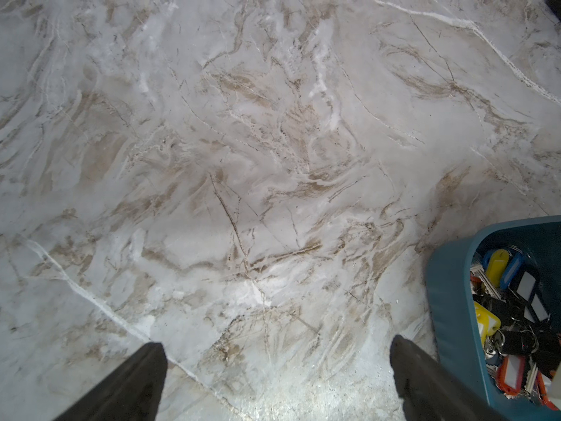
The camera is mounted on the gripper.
The estimated depth of the surface at [238, 175] from the camera is 258 mm.
Out of the surface at [483, 362] and the surface at [262, 34], the one further from the camera is the surface at [262, 34].
Seen from the camera, the surface at [307, 271] lies at a depth of 247 mm.
In this image, the depth of the surface at [362, 315] is roughly 245 mm.
The surface at [124, 85] is at a depth of 262 mm.
The distance of the surface at [238, 175] from the surface at [124, 85] is about 156 mm.
Seen from the camera, the surface at [5, 368] lies at a depth of 201 mm.
